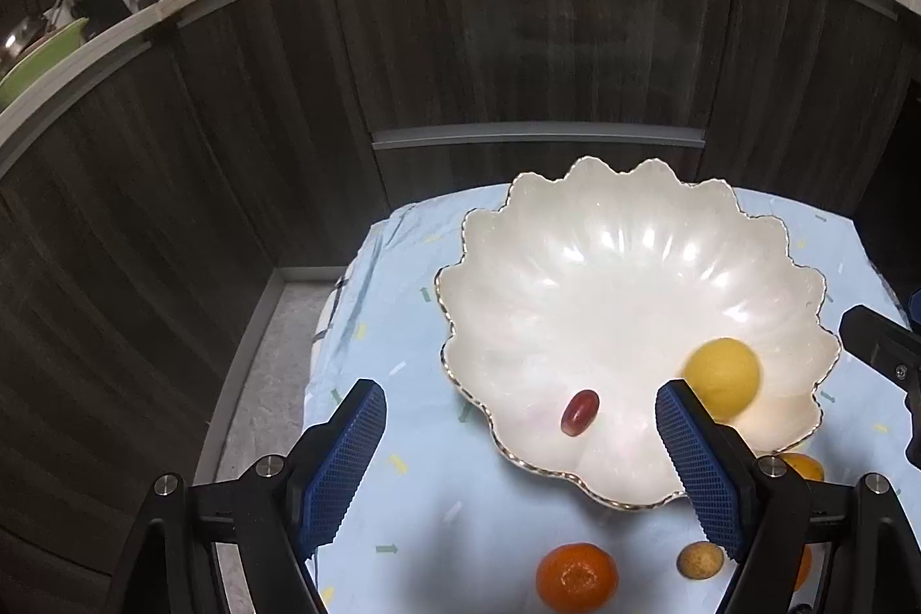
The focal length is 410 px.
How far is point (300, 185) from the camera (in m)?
0.724
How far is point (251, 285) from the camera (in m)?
0.821
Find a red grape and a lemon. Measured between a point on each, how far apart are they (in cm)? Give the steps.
Red grape: at (580, 411), depth ~ 24.7 cm
Lemon: at (722, 377), depth ~ 21.2 cm
Difference across the image ~ 8.5 cm
Depth difference = 24.7 - 21.2 = 3.5 cm
Distance = sqrt(difference across the image**2 + depth difference**2) = sqrt(8.5**2 + 3.5**2) = 9.2 cm
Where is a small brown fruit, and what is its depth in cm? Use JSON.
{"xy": [699, 558], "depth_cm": 17.9}
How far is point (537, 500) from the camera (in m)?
0.229
